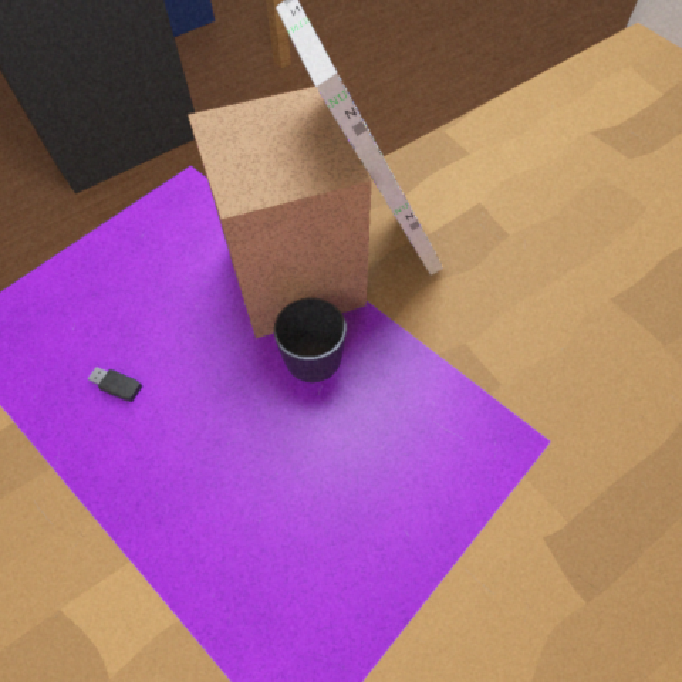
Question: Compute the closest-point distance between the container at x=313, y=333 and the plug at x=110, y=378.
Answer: 114 mm.

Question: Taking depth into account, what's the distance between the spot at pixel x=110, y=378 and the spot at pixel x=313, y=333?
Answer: 166 mm.

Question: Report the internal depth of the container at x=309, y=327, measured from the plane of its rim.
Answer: 43 mm.

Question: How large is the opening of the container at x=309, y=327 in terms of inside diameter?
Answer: 52 mm.

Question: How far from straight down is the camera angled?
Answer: 30 deg.

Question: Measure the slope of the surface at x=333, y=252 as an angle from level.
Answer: 90 deg.

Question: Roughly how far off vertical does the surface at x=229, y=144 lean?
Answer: 90 deg.

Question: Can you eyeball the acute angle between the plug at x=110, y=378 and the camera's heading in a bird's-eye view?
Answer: 65 deg.

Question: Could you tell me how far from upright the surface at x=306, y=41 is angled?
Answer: 66 deg.

